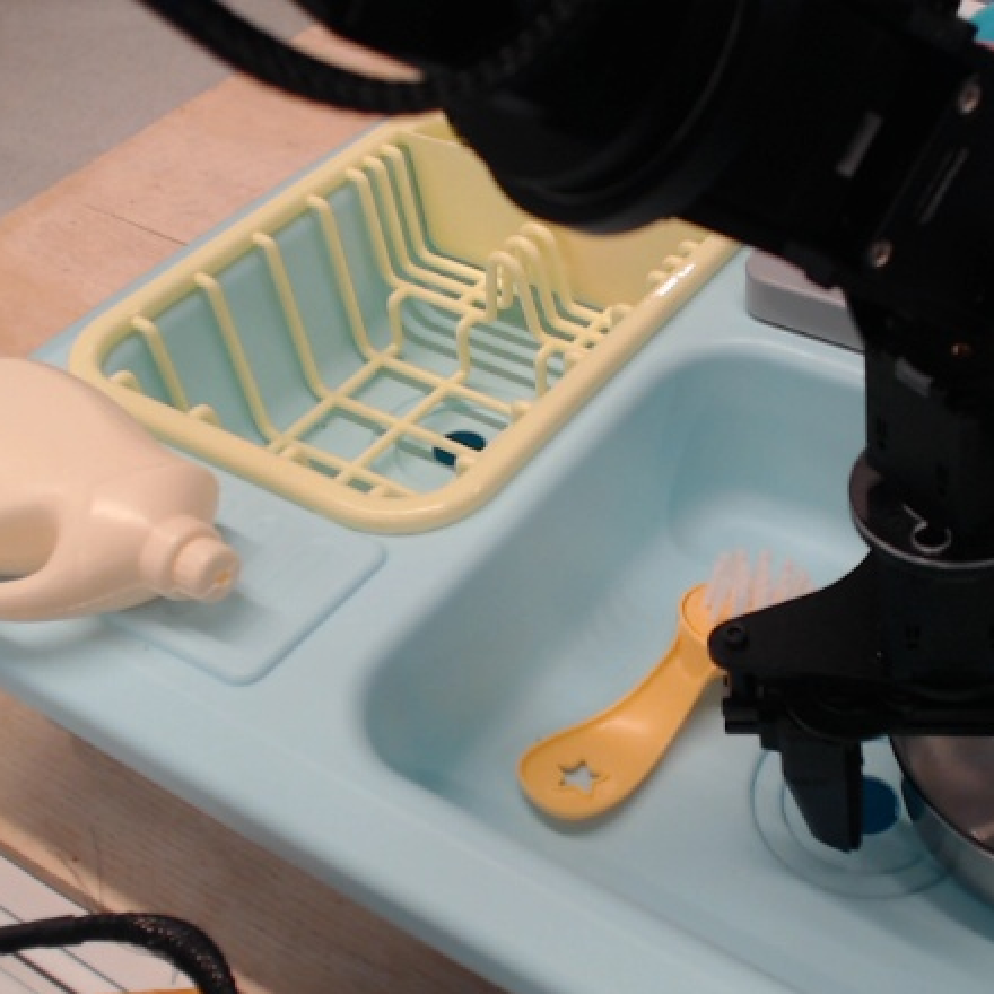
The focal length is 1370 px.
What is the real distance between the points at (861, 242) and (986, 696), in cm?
14.5
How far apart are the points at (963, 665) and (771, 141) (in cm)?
14.0
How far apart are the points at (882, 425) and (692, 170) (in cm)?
10.7
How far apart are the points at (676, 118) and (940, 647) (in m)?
0.15
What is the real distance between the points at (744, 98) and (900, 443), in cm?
11.0
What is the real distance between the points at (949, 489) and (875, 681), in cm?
6.0
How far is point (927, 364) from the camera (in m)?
0.23
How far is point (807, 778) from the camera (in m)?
0.31
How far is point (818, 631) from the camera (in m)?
0.29
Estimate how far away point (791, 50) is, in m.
0.16
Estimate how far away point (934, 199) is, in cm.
18.3
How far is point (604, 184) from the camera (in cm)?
15.2
